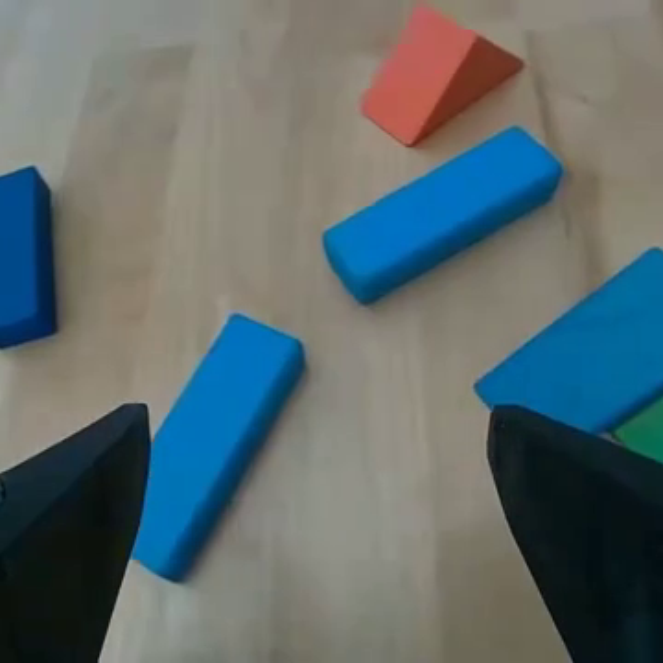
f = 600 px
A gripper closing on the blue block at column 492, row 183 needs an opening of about 2.7 cm.
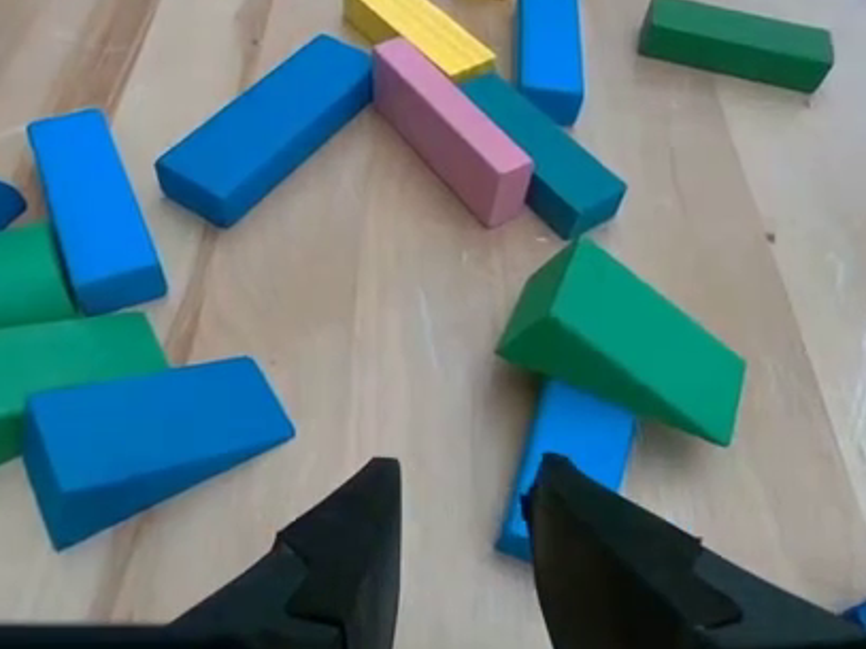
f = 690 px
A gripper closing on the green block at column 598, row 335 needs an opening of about 3.1 cm.
